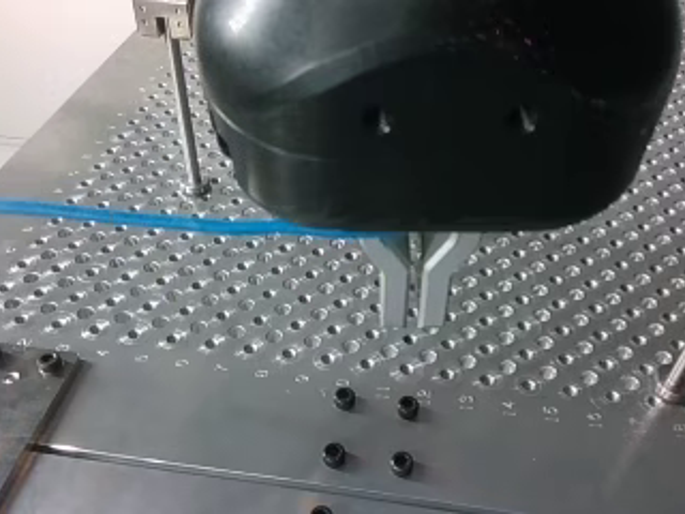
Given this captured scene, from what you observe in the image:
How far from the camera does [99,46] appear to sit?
1534 millimetres

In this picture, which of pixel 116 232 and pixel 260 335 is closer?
pixel 260 335

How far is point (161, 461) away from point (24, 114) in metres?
1.65

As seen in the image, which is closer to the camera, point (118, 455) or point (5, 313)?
point (118, 455)

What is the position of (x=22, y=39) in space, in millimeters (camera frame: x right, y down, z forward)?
(-740, -503, 1549)

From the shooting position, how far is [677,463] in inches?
11.24

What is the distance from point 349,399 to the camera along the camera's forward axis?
0.990 ft

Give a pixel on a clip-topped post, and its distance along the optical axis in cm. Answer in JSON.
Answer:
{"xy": [185, 106], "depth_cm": 39.3}

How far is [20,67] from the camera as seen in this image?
1.60 meters

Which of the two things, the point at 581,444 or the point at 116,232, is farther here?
the point at 116,232

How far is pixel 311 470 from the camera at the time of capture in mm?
280

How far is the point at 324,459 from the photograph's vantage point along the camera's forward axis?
0.28 m

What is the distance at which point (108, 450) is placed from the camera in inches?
11.24

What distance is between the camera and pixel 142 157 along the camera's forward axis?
46.1cm

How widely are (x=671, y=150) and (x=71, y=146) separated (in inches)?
17.30

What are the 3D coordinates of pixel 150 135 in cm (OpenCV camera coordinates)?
(-13.9, -8.8, 48.2)

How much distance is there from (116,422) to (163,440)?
24mm

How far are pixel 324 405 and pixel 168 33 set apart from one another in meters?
0.21

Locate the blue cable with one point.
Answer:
(118, 217)
